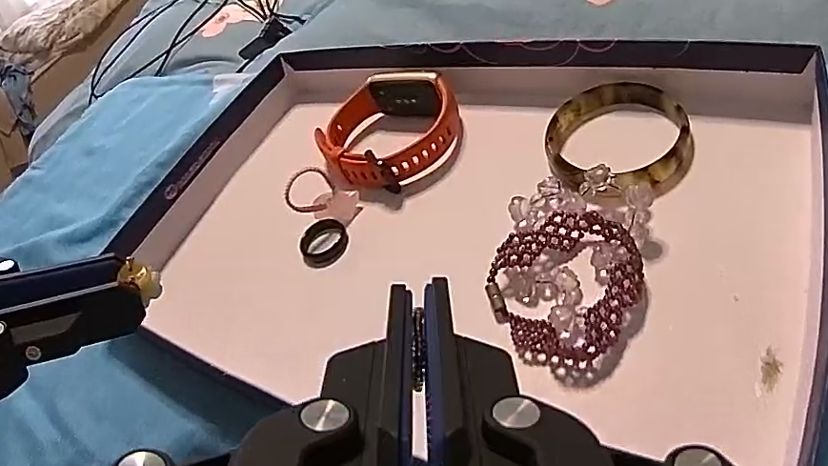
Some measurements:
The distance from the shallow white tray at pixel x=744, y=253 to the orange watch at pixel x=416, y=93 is 0.169 metres.
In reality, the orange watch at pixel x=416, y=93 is 0.066 metres wide.
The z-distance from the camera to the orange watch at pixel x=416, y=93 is 0.286 metres.
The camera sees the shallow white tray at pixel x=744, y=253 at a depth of 0.175 metres.
